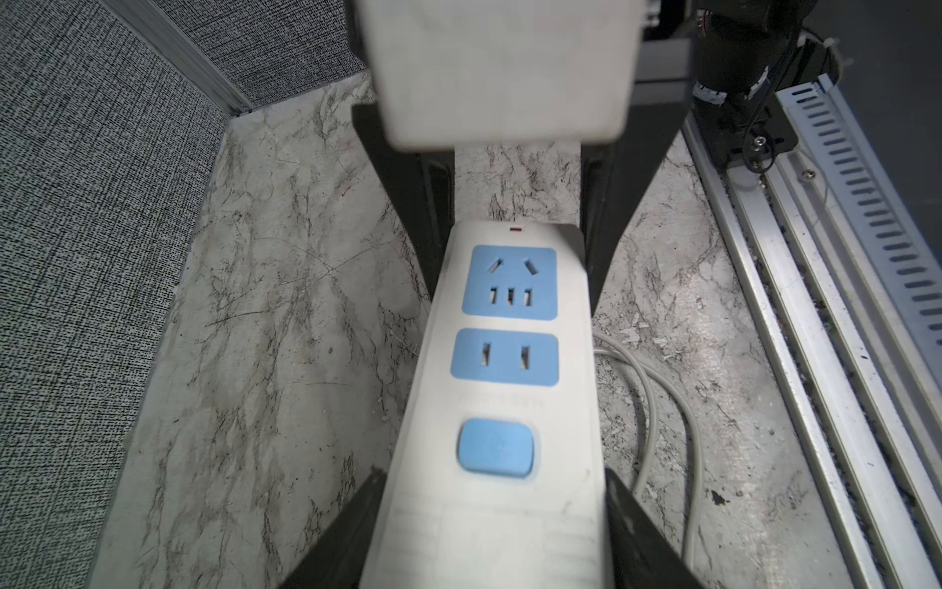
Question: How long is the blue button at <495, 444> from one end to the other?
A) 33 mm B) 19 mm
Answer: B)

Question: How far from the power strip at <492, 510> is the blue button at <495, 444>?
A) 27 mm B) 13 mm
Answer: B)

